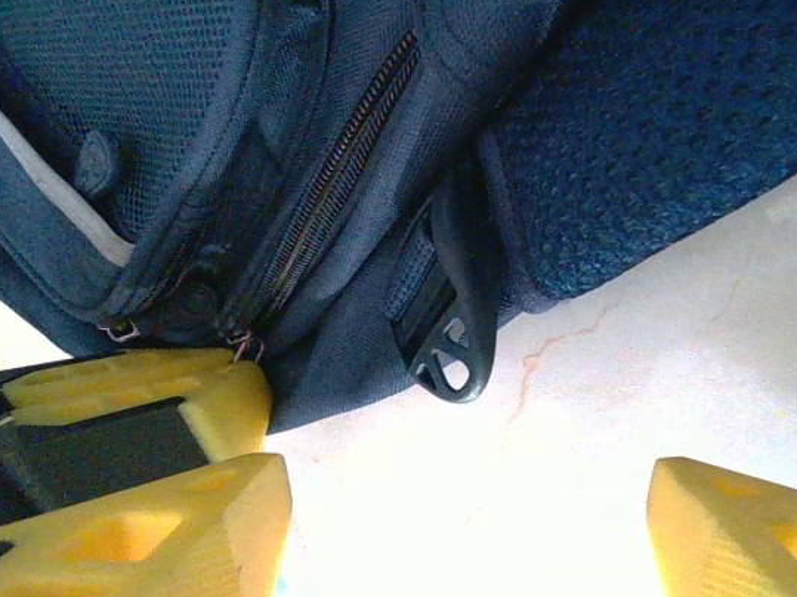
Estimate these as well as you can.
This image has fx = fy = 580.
Q: The bag located at [459, 65] — how far ahead of the fingertips along the approach axis, in m?
A: 0.04 m
Q: left/right + up/down from the gripper's centerline to the black strap buckle located at [462, 243]
I need it in m.
A: 0.00 m to the left / 0.03 m up
Q: How should I move — left/right, up/down — so the gripper aims at the bag located at [459, 65], in m?
A: 0.00 m to the left / 0.06 m up
Q: How far must I push the gripper forward so the fingertips line up with the black strap buckle located at [462, 243], in m?
A: 0.03 m
